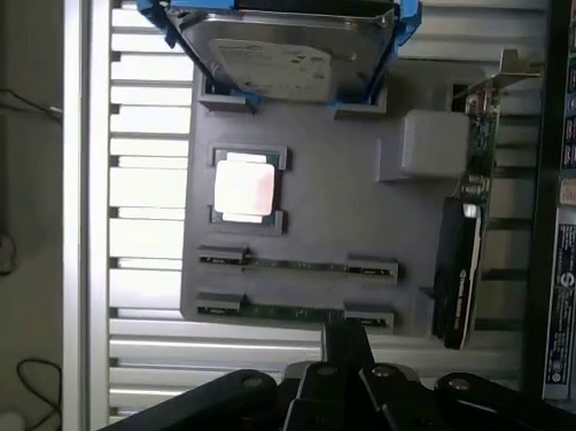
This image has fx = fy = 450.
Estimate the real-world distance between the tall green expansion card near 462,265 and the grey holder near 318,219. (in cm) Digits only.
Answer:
11.4
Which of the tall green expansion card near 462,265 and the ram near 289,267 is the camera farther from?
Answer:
ram
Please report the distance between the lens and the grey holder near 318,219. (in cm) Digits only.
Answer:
33.9
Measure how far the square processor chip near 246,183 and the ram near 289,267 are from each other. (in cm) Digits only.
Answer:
7.1
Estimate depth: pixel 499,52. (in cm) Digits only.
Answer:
33.1
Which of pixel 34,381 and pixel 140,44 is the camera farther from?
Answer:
pixel 34,381
